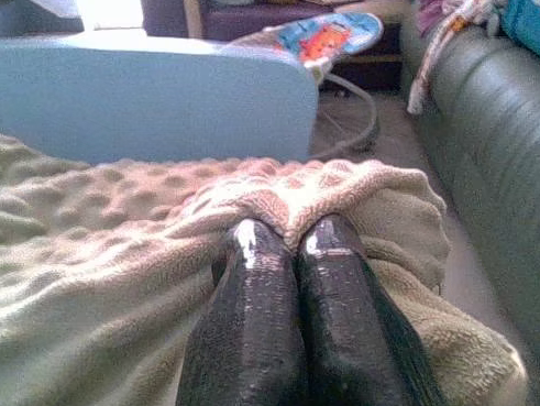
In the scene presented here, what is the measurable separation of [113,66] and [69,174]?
0.518 feet

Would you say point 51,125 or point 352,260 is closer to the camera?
point 352,260

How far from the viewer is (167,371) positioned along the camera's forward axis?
9.9cm

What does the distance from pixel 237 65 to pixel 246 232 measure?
272mm

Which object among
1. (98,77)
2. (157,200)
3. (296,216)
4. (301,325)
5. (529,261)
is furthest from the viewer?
(529,261)

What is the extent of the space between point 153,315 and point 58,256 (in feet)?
0.241

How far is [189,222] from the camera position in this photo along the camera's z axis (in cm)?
11.5

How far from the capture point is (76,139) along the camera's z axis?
14.75 inches

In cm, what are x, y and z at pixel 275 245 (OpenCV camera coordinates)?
(0.1, 0.8, 8.2)

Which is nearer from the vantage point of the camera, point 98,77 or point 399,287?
point 399,287

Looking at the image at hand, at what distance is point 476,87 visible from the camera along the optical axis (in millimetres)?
929

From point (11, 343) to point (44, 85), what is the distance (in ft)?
1.041

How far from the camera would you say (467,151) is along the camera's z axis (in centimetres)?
95.0

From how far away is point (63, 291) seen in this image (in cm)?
10.6

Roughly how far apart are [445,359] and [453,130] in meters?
1.039

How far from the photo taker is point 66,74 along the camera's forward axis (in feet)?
1.170

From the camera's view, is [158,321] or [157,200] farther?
[157,200]

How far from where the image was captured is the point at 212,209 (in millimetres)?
111

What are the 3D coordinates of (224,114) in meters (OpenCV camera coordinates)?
(-0.035, -0.069, 0.352)

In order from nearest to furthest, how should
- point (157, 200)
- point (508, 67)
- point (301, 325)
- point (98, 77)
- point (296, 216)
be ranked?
point (301, 325) → point (296, 216) → point (157, 200) → point (98, 77) → point (508, 67)

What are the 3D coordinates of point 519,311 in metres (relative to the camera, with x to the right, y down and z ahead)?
(0.448, 0.196, 0.818)

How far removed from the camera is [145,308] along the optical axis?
10.6 centimetres

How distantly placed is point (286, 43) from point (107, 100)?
1280 millimetres
